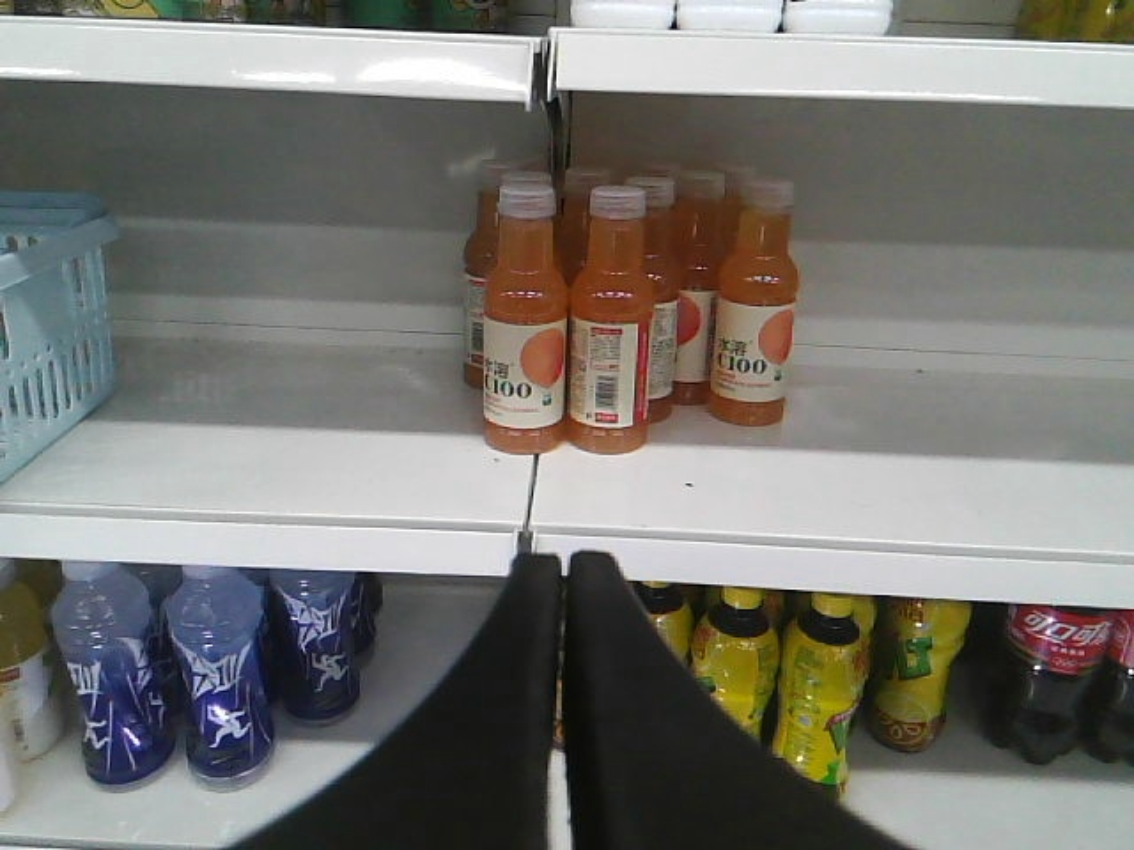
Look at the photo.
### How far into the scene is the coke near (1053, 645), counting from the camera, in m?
0.74 m

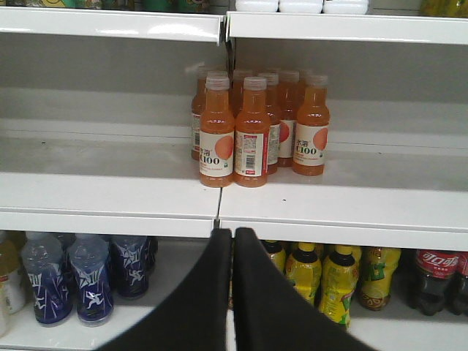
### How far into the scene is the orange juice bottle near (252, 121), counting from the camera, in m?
0.63 m

